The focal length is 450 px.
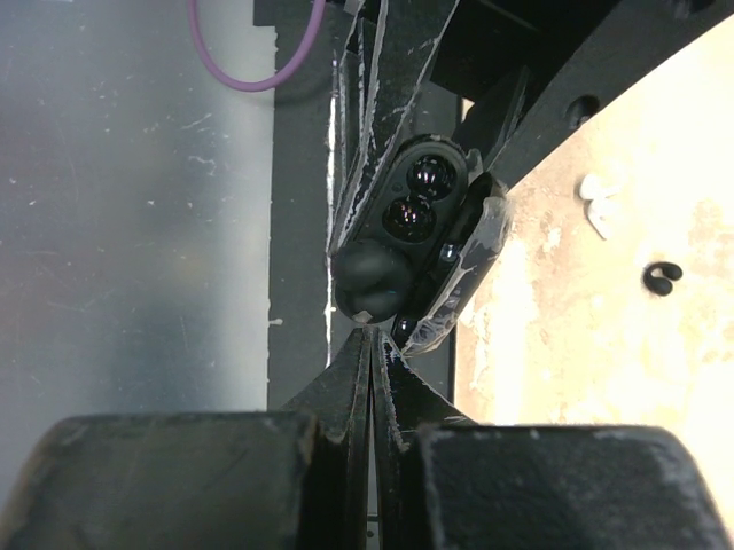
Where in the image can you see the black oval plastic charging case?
(419, 195)

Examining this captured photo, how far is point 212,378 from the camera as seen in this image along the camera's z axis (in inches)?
14.54

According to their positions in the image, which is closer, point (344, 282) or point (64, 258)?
point (344, 282)

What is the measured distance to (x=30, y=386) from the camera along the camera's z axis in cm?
38.4

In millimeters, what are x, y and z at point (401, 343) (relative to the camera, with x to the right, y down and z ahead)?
(8, 19, 139)

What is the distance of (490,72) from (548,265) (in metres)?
0.226

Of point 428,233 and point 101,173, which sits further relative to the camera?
point 101,173

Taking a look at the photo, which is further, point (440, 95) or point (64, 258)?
point (64, 258)

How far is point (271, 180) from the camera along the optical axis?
359 millimetres

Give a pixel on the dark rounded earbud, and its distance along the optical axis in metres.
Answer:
(369, 279), 0.139 metres

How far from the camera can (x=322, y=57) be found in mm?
351

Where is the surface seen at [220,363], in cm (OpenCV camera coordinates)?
(-12.7, 6.7, 36.8)

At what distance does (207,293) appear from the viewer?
36.7 centimetres

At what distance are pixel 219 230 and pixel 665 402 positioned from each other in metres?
0.377

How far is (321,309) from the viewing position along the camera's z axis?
0.359 metres

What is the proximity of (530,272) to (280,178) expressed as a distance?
0.689 ft

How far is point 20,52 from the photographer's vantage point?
0.372 meters

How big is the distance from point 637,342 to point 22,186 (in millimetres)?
518

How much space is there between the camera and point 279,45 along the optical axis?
0.353m
